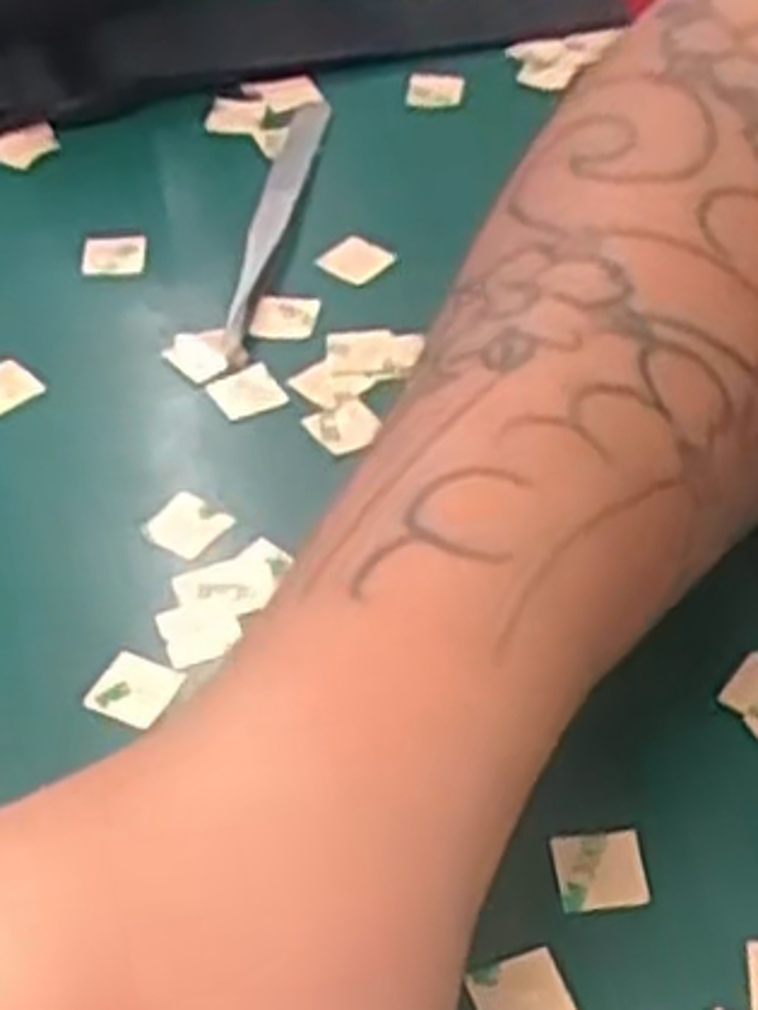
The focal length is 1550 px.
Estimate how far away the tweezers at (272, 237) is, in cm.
39.8
